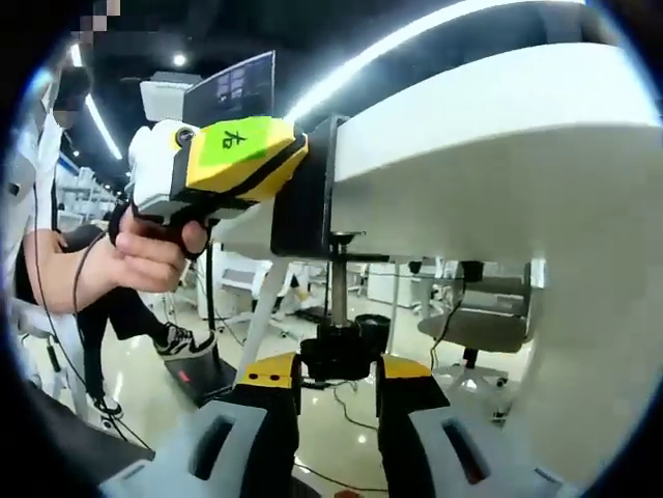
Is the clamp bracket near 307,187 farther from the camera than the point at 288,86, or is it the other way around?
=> The point at 288,86, I'd say.
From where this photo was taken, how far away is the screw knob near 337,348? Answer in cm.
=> It's 9.5 centimeters away.
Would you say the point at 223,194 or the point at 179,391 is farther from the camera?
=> The point at 179,391, by depth.
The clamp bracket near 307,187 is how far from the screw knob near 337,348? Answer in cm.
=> roughly 7.2 centimeters
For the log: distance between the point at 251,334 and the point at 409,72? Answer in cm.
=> Somewhere around 301.6 centimeters.
